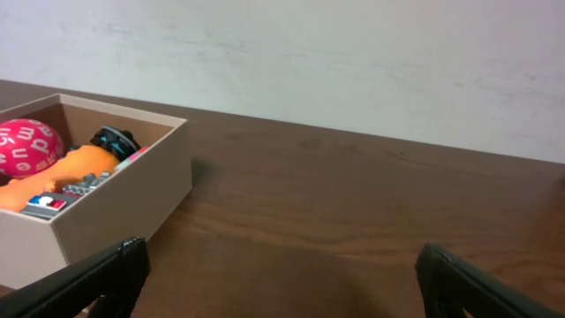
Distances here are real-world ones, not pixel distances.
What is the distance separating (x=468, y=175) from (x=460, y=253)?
0.727ft

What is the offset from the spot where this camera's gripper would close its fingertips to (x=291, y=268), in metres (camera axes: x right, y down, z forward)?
(0.013, 0.080, 0.203)

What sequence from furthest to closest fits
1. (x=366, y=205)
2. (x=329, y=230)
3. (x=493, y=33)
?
(x=493, y=33), (x=366, y=205), (x=329, y=230)

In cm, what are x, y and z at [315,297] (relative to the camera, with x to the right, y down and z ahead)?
(3.4, 13.3, 27.1)

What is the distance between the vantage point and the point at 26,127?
28.9 cm

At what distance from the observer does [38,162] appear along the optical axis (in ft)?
0.95

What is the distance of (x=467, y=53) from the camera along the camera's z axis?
20.30 inches

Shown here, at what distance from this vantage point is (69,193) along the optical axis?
26.1cm

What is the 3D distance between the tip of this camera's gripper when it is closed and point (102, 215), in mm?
196

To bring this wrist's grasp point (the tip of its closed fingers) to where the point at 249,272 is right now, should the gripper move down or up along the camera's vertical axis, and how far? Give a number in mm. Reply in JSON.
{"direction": "down", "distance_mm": 81}

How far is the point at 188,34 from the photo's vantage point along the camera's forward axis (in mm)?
561

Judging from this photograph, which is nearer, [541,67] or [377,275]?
[377,275]

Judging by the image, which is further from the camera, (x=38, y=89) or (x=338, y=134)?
(x=38, y=89)

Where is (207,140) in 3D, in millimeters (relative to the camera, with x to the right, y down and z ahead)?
(-132, -31, 519)

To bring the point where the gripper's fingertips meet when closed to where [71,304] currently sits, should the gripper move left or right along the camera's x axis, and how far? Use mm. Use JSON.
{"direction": "left", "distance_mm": 46}

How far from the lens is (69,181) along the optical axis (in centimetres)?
28.5

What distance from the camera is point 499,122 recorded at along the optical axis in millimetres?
571

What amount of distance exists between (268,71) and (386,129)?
0.904 ft

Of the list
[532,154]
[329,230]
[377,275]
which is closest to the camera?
[377,275]

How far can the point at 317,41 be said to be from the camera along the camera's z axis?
537 millimetres

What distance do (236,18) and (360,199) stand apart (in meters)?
0.40

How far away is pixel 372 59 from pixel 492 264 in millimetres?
383

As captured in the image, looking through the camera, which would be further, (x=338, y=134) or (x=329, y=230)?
(x=338, y=134)

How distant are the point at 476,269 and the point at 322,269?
24.3 cm

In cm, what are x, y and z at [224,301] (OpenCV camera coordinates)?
(-5.0, 13.0, 25.8)

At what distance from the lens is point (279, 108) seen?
61.7cm

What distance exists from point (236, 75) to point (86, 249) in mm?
448
